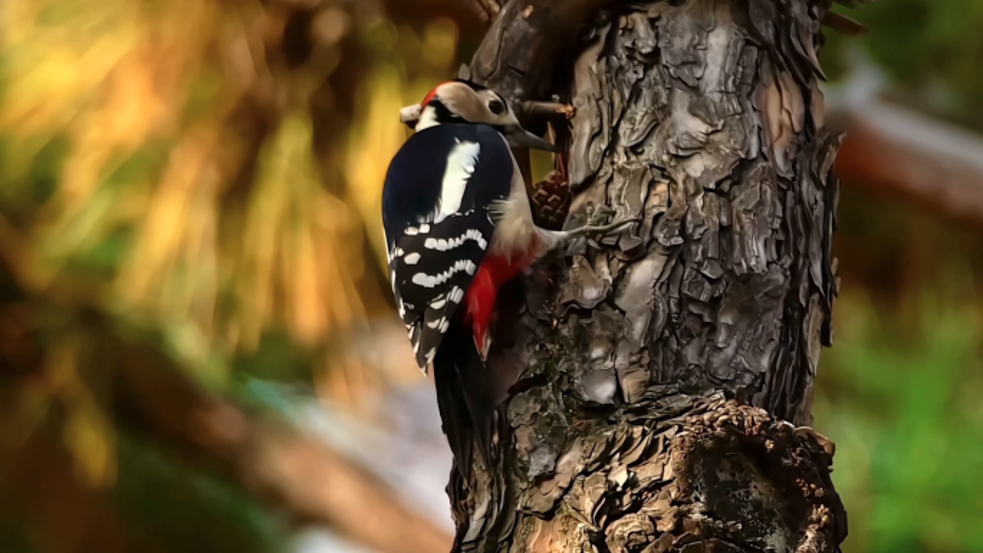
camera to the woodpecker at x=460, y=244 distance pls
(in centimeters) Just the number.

72.1

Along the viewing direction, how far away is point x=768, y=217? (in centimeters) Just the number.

69.8

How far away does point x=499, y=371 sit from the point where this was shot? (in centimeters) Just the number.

68.5

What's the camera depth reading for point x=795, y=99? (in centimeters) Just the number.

73.3

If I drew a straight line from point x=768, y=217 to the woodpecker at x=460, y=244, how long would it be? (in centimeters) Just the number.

15.9

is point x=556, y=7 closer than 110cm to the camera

yep

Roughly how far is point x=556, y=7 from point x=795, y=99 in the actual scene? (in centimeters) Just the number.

13.8

